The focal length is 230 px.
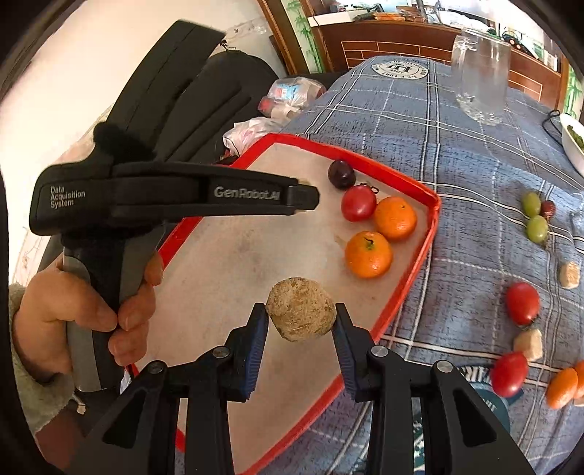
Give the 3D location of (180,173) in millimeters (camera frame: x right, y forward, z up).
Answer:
(-38, 64, 26)

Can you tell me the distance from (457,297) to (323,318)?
11.5cm

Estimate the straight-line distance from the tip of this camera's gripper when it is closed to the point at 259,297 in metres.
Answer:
0.065

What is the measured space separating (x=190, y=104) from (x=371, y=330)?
98.6cm

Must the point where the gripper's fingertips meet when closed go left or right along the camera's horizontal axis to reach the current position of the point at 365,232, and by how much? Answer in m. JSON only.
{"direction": "right", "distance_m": 0.048}

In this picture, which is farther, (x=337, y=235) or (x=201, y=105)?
(x=201, y=105)

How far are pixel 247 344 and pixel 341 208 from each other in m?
0.136

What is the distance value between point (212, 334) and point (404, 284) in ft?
0.528

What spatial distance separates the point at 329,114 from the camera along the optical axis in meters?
0.286

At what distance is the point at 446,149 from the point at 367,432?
26.7 cm

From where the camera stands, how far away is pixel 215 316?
187 millimetres

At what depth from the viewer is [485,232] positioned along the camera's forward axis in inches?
5.97

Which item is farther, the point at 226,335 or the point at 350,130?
the point at 350,130

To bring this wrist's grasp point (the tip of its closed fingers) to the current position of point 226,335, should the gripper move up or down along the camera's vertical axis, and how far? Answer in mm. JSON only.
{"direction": "down", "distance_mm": 35}

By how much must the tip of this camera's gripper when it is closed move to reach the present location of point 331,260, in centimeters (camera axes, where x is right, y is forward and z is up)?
(2.6, 5.3, 2.9)

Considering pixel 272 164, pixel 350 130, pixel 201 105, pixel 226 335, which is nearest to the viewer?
pixel 226 335

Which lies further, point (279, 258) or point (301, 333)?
point (279, 258)

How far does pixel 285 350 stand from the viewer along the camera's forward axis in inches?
6.31

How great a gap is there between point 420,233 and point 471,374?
0.122 meters

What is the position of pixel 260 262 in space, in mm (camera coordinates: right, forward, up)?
(-33, 199, -9)

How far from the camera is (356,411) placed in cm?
12.7

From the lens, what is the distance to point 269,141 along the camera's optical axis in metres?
0.241

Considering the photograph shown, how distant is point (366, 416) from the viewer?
0.402 ft

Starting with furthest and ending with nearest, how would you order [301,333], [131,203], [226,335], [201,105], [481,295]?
[201,105] > [226,335] > [481,295] > [301,333] > [131,203]

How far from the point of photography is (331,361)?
148 millimetres

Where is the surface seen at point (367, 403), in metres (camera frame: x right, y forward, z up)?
(0.050, 0.127, -0.107)

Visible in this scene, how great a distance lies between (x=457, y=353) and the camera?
4.79 inches
